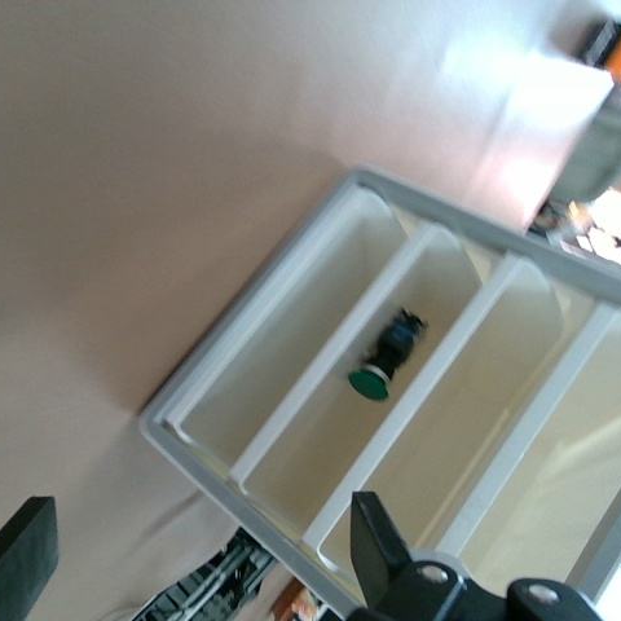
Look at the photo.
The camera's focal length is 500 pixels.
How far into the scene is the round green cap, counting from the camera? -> Relative to the camera, the round green cap sits at a depth of 43.6cm.
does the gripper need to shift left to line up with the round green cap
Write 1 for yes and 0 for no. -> 0
